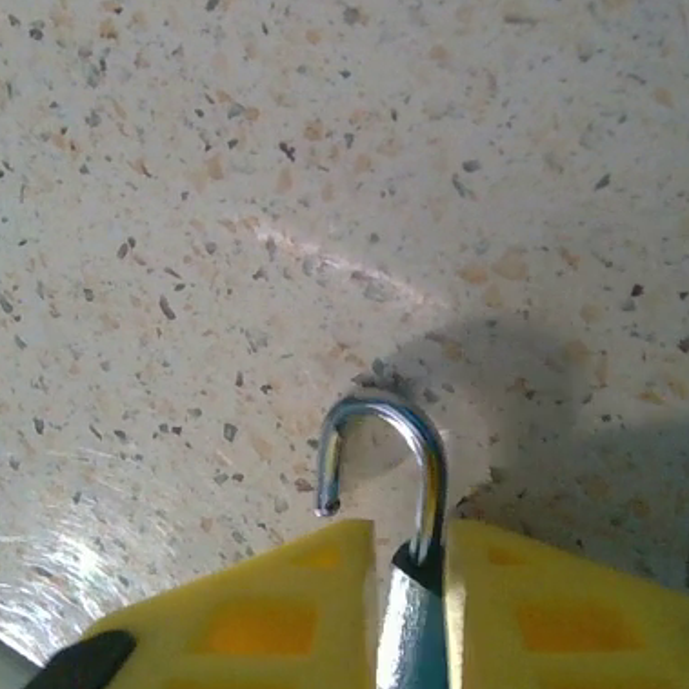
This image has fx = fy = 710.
fingers to the padlock at pixel x=409, y=657 how far
Report lengths in m. Digits only. Answer: 0.019
Alignment to the silvery shackle at pixel x=431, y=477, two components please: lateral and vertical. Report lengths in m. Answer: 0.003 right, then 0.004 up
Along the line the hand is pointing, how far ahead of the fingertips does the silvery shackle at pixel x=431, y=477 lie? Report lengths in m. Digits only. Answer: 0.010
